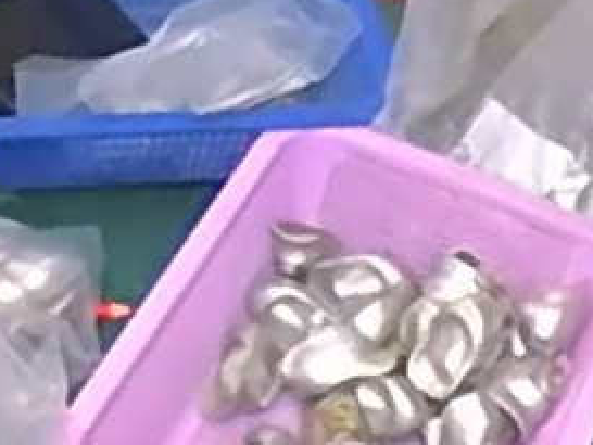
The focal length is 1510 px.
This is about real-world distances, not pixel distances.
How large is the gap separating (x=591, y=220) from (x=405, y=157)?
10.8 centimetres

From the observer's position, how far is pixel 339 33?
34.92 inches

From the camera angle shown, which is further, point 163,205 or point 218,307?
point 163,205

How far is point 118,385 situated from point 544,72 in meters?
0.296

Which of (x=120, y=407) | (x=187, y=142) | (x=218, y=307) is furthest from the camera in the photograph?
(x=187, y=142)

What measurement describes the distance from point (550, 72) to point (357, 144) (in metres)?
0.111

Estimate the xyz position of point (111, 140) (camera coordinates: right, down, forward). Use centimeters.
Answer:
(-10.3, -4.6, 83.9)

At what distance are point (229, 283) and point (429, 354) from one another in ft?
0.367

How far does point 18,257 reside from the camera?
2.616ft

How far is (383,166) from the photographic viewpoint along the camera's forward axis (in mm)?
855

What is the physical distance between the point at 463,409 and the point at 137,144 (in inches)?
9.63

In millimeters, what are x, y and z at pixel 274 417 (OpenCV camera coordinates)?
(-11, 103, 793)

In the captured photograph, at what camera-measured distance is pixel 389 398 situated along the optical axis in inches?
31.42

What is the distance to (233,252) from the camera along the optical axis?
80.6cm

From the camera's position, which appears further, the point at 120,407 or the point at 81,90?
the point at 81,90

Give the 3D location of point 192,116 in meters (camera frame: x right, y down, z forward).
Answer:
(-0.058, -0.059, 0.836)

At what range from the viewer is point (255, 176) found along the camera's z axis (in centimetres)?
82.5

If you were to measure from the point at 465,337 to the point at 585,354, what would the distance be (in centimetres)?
6.2

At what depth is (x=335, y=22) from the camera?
0.883m

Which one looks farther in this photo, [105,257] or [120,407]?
[105,257]

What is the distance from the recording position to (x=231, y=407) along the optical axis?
789mm

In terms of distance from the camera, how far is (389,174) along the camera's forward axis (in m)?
0.858

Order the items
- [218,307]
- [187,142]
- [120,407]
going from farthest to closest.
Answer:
[187,142]
[218,307]
[120,407]
